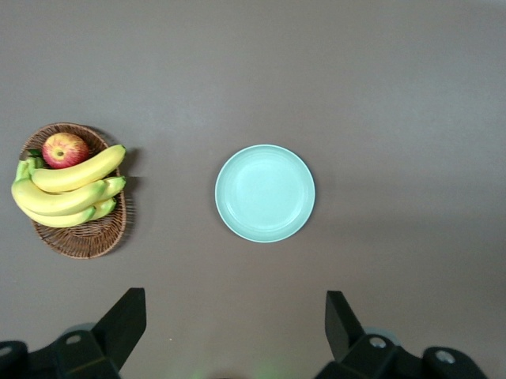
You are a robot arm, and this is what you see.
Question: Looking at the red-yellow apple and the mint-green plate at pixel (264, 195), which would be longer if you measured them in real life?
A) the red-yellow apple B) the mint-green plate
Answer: B

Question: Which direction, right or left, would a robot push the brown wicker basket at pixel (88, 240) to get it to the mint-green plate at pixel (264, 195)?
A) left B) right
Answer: B

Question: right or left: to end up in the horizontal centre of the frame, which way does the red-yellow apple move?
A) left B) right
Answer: B

